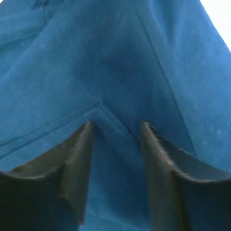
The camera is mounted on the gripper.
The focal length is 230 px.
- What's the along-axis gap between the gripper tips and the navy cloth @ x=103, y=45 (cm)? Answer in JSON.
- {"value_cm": 3.4}
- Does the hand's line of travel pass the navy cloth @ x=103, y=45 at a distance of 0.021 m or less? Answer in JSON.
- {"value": false}
